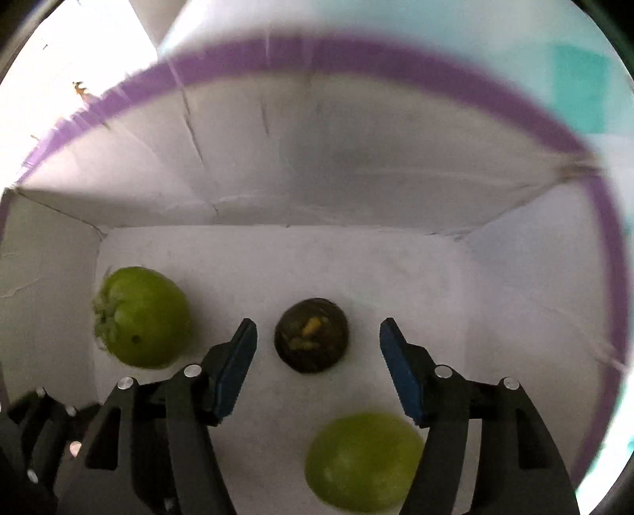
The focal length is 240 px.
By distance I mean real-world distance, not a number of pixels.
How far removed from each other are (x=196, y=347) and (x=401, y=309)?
0.130 metres

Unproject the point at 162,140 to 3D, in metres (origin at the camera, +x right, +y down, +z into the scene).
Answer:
(-0.060, -0.047, 0.070)

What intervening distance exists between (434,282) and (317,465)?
0.124 m

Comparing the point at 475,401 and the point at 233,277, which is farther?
the point at 233,277

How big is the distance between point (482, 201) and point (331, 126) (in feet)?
0.249

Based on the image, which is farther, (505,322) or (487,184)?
(505,322)

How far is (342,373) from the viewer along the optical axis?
0.132 m

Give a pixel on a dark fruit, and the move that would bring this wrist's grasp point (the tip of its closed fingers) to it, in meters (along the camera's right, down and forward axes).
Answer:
(312, 335), offset (-0.004, -0.002, -0.014)

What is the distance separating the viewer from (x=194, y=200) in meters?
0.120

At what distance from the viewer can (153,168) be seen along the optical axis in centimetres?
8.7

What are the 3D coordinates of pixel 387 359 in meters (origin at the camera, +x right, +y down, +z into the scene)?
(0.031, 0.043, 0.100)

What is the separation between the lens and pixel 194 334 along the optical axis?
0.449 feet

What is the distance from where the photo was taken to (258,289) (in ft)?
0.463

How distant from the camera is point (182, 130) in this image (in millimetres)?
68

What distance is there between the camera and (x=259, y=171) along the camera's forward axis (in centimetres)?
9.6

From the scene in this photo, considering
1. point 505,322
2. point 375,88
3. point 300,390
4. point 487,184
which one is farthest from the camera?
point 300,390

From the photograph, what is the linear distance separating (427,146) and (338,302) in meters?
0.097

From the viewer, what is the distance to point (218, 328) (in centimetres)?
13.8
